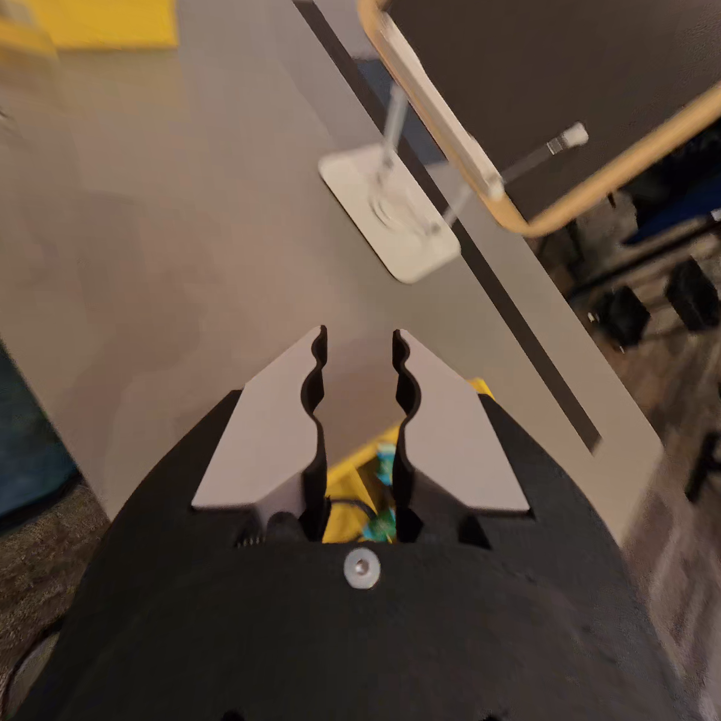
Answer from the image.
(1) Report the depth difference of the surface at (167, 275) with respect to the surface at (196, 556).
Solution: Roughly 28.1 cm farther from the camera.
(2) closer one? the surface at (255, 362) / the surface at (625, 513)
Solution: The surface at (255, 362) is closest.
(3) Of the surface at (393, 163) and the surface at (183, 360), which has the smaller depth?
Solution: Going with the surface at (183, 360).
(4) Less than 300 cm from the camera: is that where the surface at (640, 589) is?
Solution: Yes.
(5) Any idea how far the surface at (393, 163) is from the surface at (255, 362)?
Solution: Around 42.0 cm.
